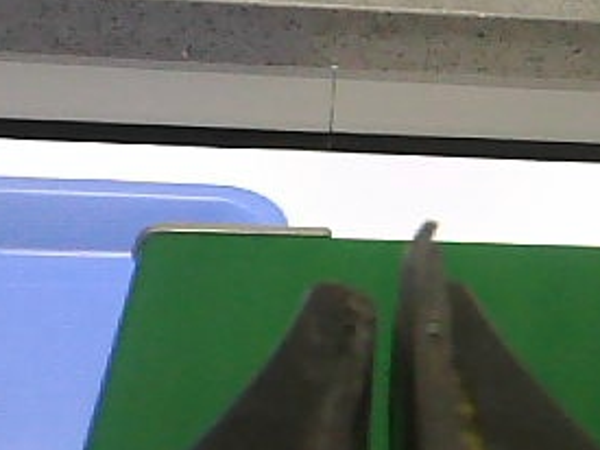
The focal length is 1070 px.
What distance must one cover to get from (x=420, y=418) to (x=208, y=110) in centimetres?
55.5

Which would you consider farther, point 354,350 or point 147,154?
point 147,154

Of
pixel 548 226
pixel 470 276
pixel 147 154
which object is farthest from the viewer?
pixel 147 154

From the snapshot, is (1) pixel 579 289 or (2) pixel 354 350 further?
(1) pixel 579 289

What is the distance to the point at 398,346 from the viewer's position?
0.369ft

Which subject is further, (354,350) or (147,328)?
(147,328)

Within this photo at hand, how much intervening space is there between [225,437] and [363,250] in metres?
0.36

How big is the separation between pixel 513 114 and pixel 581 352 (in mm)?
256

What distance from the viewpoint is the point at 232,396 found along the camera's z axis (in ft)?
1.26

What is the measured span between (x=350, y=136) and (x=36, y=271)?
203mm

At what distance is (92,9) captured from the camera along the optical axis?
1.956ft

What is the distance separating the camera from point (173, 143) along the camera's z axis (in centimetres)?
65.0

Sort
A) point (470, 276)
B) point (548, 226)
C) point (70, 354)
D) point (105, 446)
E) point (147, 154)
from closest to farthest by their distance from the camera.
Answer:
point (105, 446) < point (470, 276) < point (70, 354) < point (548, 226) < point (147, 154)

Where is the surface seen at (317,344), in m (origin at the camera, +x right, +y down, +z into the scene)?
(0.002, 0.011, 0.104)

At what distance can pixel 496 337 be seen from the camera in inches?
3.99

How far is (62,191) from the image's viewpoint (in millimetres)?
544

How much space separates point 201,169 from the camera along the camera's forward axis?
62.3 cm

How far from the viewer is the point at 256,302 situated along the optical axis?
0.42m

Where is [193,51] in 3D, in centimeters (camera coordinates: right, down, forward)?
(-6.1, -9.9, 60.9)

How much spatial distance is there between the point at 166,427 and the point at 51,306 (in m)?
0.17

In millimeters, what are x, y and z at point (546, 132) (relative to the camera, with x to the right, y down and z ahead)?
(147, -55, 630)

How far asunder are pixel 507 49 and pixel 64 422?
308 mm

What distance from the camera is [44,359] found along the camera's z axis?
0.49 meters
